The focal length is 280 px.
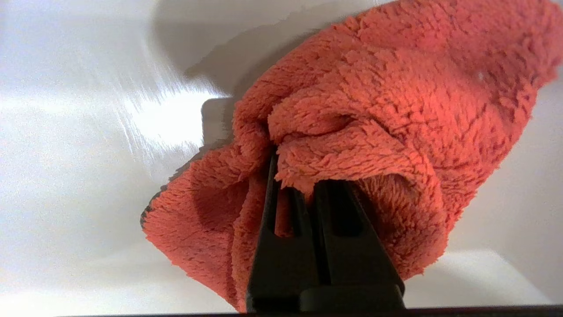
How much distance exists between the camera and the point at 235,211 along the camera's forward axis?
0.429ft

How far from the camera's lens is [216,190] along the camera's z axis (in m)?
0.125

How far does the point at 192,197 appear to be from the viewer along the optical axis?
126 mm

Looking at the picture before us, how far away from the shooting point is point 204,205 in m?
0.128

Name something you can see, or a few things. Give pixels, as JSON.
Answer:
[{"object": "orange-red towel", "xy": [374, 101]}]
